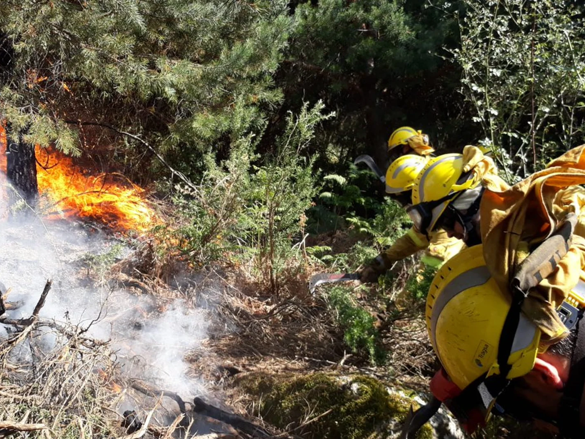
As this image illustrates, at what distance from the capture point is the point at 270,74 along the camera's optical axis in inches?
302

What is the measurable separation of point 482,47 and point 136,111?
477 centimetres

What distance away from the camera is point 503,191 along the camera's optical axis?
5.33ft

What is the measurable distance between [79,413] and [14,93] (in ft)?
12.9

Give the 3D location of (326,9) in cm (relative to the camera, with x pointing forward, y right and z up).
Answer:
(768, 53, 333)

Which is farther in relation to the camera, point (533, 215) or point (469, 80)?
point (469, 80)

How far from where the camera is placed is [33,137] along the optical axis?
465cm

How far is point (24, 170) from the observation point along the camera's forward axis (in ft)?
19.8

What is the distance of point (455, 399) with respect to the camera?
175 cm

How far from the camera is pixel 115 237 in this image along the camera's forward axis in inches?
244

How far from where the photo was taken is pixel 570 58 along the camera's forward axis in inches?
194

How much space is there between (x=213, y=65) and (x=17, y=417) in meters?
4.53

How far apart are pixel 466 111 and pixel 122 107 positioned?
6063 mm

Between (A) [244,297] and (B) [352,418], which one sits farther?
(A) [244,297]

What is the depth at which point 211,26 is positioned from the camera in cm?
547

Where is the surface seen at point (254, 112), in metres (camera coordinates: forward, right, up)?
(6.43, -0.51, 1.43)

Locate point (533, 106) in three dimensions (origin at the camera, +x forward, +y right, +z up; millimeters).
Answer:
(4996, 2427, 1134)

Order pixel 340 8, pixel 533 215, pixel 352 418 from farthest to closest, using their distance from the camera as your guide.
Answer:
1. pixel 340 8
2. pixel 352 418
3. pixel 533 215

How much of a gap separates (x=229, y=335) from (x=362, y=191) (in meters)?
5.19

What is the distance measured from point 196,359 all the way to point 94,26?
10.5 ft

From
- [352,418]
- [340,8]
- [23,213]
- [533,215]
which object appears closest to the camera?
[533,215]

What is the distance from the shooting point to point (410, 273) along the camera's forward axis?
4.67 meters

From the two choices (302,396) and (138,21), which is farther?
(138,21)
